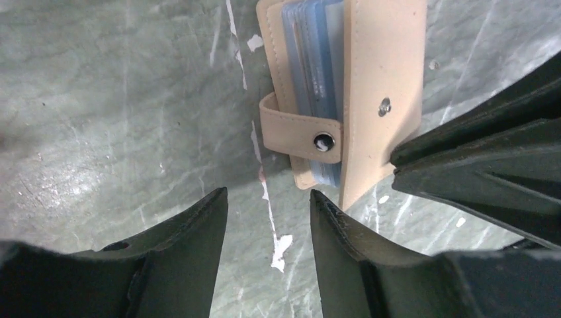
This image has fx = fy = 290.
Tell me if the spot at pixel 362,172 is beyond 30 centimetres from the camera.
A) Yes
B) No
-> B) No
Hey, which is nearer the camera, the spot at pixel 136,52 or the spot at pixel 415,157?
A) the spot at pixel 415,157
B) the spot at pixel 136,52
-> B) the spot at pixel 136,52
Which is the more distant of the spot at pixel 141,73 and the spot at pixel 434,232?
A) the spot at pixel 434,232
B) the spot at pixel 141,73
-> A) the spot at pixel 434,232
Estimate the distance that separates the spot at pixel 225,142 and the spot at pixel 434,232.
A) 36.1 centimetres
B) 20.9 centimetres
-> B) 20.9 centimetres
So how far away from us is the spot at pixel 225,142 in this picture?
A) 24.5 centimetres
B) 14.7 centimetres
-> B) 14.7 centimetres
How far off is the spot at pixel 470,132 from the spot at pixel 362,172?
A) 5.2 centimetres
B) 2.5 centimetres
-> A) 5.2 centimetres
